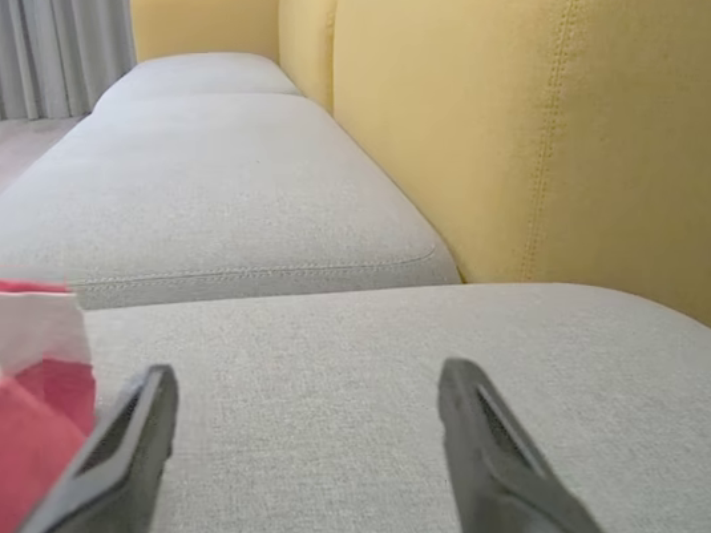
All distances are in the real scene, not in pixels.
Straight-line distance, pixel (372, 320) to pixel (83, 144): 79 cm.
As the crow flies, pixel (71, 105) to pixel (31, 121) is 23 cm.
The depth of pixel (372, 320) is 43 cm.
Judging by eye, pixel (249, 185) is 78 cm from the camera.
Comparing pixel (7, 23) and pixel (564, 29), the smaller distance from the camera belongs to pixel (564, 29).
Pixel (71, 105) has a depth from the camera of 351 cm.
